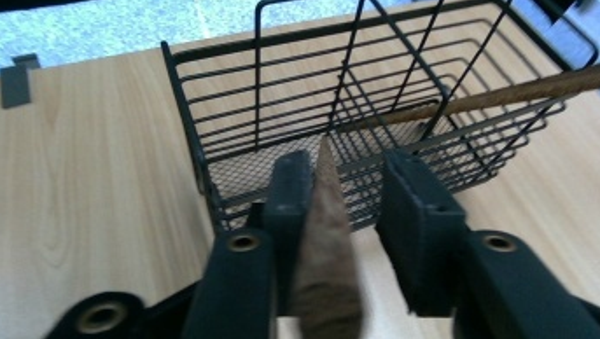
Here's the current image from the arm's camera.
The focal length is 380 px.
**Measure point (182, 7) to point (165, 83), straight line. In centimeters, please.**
110.8 cm

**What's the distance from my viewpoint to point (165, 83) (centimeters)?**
33.6 cm

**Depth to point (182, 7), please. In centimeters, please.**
129.6 cm

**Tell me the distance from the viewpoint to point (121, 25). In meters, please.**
1.234 m

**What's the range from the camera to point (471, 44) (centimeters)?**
40.2 cm

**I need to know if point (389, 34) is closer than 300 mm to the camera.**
no

